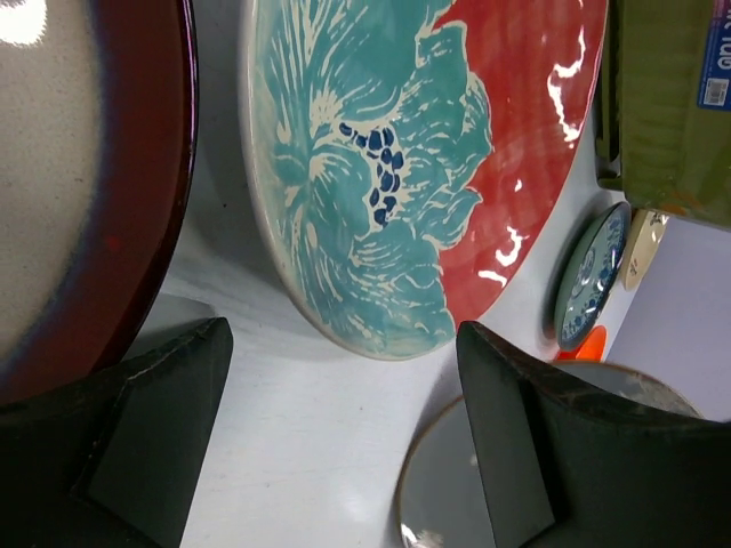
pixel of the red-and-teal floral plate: (481,172)
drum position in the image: drum not visible
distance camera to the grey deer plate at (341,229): not found
